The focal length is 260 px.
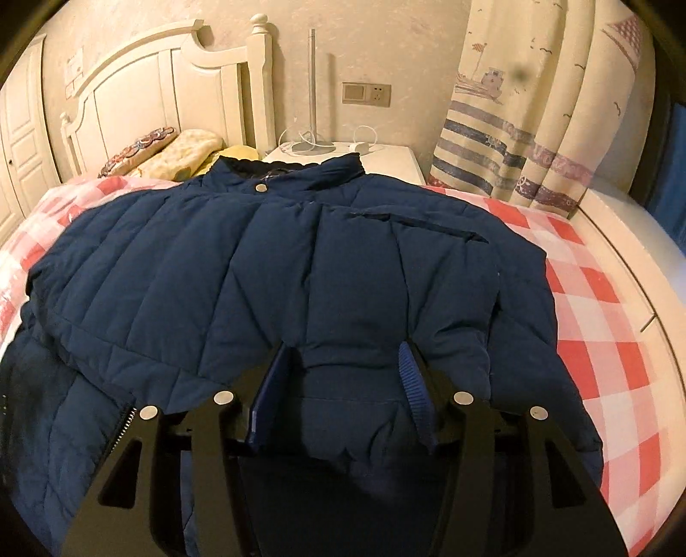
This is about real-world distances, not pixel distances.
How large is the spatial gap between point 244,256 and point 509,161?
22.44 inches

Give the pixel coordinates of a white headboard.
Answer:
(171, 81)

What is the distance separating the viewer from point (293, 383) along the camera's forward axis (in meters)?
0.110

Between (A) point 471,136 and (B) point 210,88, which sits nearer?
(A) point 471,136

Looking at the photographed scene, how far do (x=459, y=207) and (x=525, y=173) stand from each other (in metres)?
0.211

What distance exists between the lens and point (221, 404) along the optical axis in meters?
0.070

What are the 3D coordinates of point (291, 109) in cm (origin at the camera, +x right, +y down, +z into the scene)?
(-20.4, -66.7, 84.2)

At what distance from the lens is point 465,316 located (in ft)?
0.394

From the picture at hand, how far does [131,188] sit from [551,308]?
0.603 m

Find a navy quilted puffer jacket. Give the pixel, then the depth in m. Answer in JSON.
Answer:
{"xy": [240, 274], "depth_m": 0.138}

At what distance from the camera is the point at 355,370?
0.374ft

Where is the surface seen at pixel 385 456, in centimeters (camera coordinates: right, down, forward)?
(1.7, 7.0, 8.9)

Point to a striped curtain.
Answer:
[535, 128]

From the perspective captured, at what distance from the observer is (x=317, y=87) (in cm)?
77.3

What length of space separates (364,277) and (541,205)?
0.362 meters

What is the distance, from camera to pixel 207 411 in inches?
2.60

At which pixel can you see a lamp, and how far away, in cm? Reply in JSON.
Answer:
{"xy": [312, 94], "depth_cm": 75.8}

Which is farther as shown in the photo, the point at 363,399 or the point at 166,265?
the point at 166,265

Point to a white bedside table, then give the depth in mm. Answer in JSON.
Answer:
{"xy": [386, 158], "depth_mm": 792}

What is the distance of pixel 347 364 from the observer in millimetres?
115

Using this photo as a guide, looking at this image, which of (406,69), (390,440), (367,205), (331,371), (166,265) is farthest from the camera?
(406,69)

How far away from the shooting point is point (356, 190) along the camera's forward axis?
257mm

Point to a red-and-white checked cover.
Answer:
[600,309]
